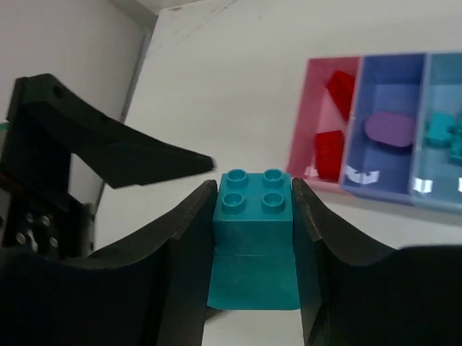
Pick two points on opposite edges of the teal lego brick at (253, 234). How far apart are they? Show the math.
Real size ≈ 6.2 cm
Opposite edges: (253, 173), (253, 309)
Size in the image = 309 - 173 = 136 px
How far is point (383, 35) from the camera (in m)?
0.489
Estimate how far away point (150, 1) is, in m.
0.768
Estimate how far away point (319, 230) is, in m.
0.088
